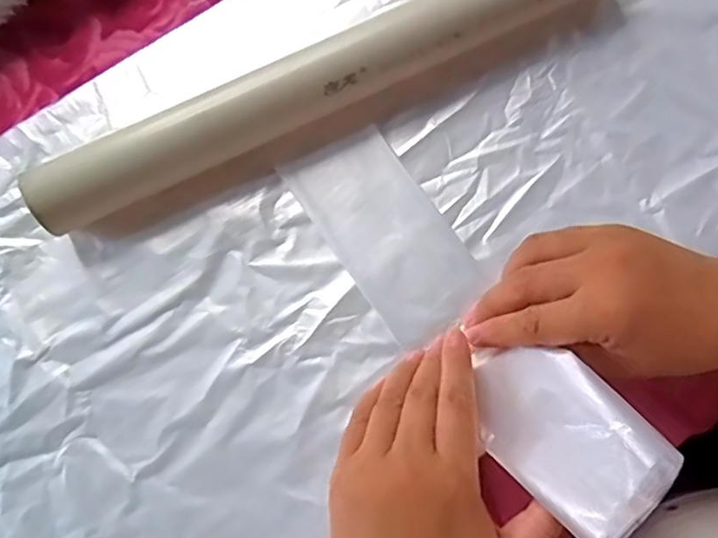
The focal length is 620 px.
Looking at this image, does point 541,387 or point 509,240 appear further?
point 509,240

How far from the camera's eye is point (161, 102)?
1.199 ft

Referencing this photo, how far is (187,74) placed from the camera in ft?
1.21

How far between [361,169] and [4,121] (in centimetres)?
21.7

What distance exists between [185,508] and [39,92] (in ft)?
0.85

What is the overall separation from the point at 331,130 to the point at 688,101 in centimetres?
21.3

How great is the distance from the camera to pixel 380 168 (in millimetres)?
354

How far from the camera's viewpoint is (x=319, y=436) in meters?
0.33

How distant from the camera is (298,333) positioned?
34.2 centimetres

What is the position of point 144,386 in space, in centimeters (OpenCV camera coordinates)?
(-11.5, 6.3, 33.9)

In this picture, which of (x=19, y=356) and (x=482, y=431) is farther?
(x=19, y=356)

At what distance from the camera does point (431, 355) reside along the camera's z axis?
1.021ft

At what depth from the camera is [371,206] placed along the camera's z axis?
351mm

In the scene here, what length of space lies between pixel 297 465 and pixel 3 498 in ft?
0.50

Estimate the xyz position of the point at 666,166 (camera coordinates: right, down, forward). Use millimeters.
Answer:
(177, -59, 347)

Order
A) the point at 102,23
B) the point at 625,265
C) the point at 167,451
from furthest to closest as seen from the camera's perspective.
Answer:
the point at 102,23 → the point at 167,451 → the point at 625,265

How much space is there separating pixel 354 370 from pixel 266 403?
5.0cm

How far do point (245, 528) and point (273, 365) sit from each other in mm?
83

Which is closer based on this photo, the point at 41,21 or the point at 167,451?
the point at 167,451

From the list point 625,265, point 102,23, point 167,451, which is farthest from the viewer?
point 102,23

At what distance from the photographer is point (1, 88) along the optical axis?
0.38m

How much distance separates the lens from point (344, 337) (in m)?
0.34

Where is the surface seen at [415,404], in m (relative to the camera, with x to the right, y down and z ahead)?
(0.027, 0.064, 0.293)
